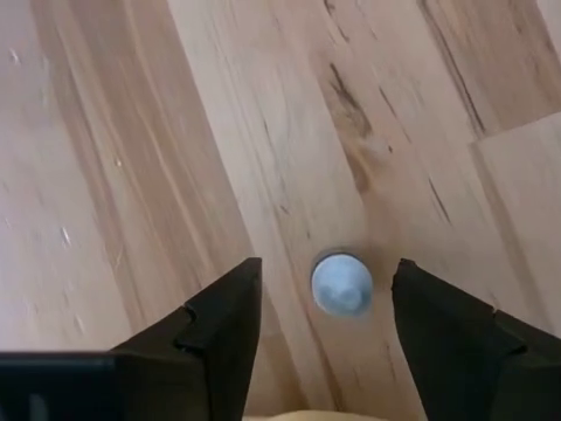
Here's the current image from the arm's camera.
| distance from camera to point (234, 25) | 15 cm |
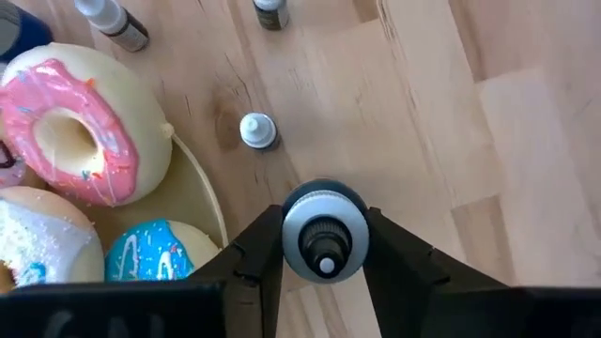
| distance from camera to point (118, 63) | 14 cm |
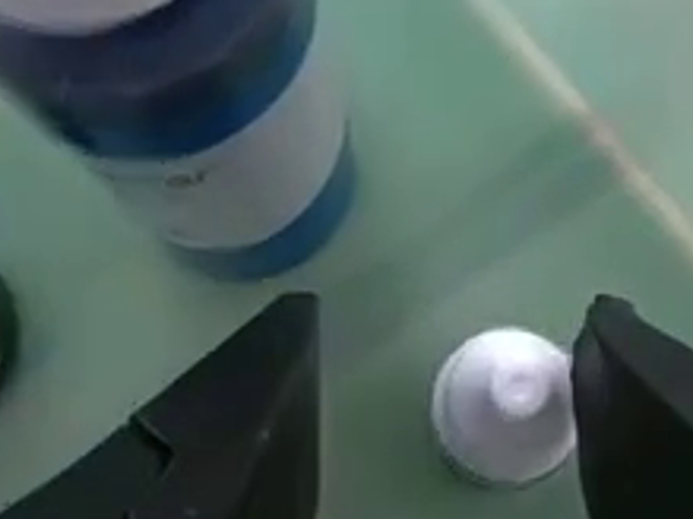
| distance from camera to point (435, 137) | 16 cm |
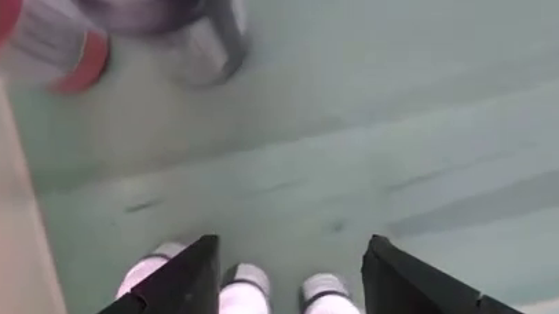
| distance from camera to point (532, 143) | 16 cm |
